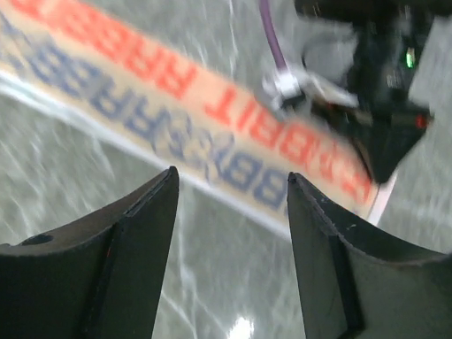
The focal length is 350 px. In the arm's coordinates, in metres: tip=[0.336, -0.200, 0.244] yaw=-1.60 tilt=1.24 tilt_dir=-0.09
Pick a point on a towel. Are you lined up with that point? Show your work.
Towel: at (186, 101)
Going straight down, the gripper lands at: (199, 229)
Offset right in the picture ~ -0.024 m
Offset up in the picture ~ 0.140 m
Picture right, in the arm's axes = (cos(yaw), sin(yaw)) = (cos(-1.60), sin(-1.60)) = (-0.029, -1.000)
Picture up, in the arm's axes = (-sin(yaw), cos(yaw)) = (1.000, -0.029)
Move = offset right * picture right + offset up * picture up = -0.024 * (-0.029, -1.000) + 0.140 * (1.000, -0.029) = (0.141, 0.020) m
New position = tip + move = (0.336, -0.200) + (0.141, 0.020) = (0.477, -0.180) m
Length of the move = sqrt(0.141**2 + 0.020**2) = 0.142 m
Lined up (within 0.02 m)? 0.142 >= 0.02, so no
